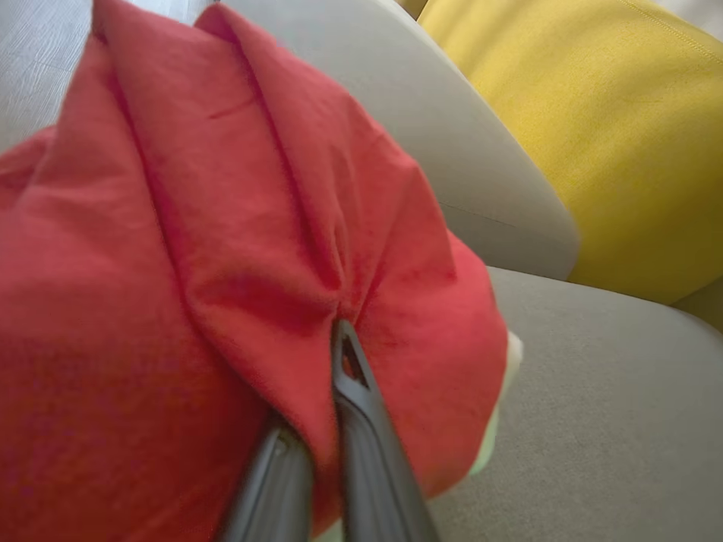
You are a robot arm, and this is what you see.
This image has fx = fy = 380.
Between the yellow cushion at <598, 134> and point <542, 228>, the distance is 281 mm.
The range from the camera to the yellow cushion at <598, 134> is 748 mm.
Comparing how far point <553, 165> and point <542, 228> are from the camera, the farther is point <553, 165>.
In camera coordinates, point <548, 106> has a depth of 850 mm.
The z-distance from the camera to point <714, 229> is 630 mm.
